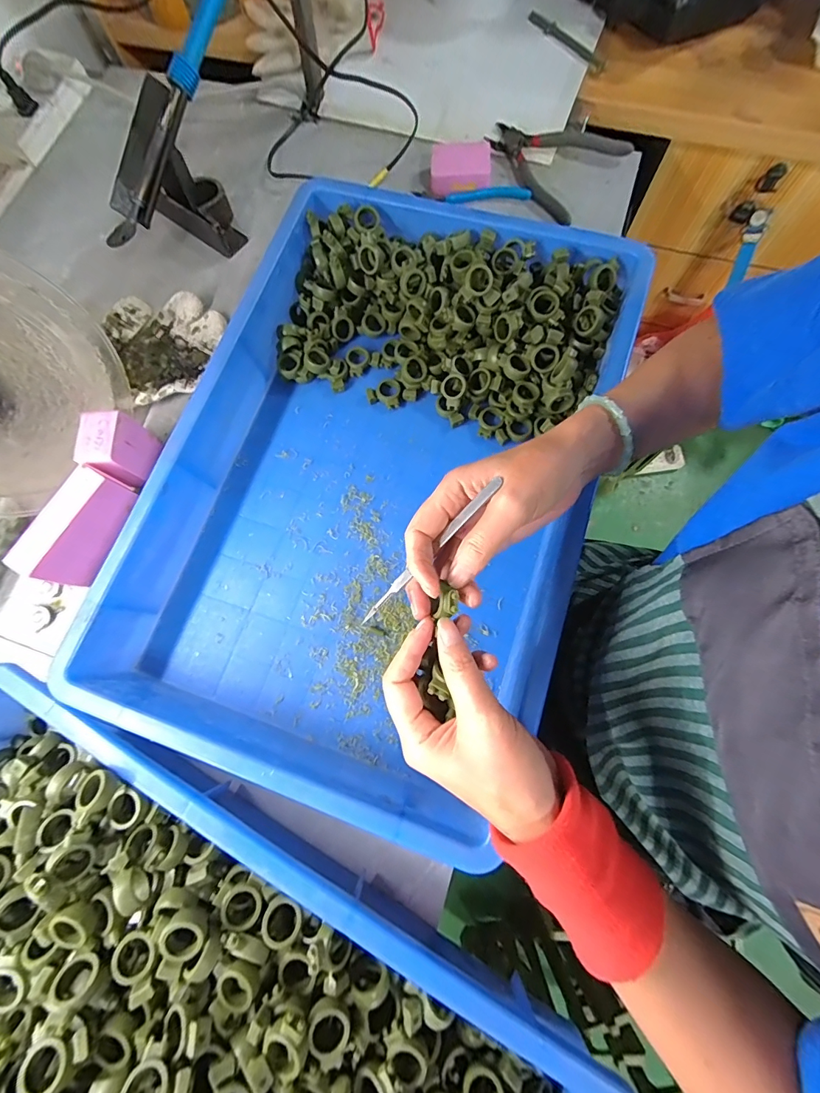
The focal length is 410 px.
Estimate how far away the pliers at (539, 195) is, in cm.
53.1
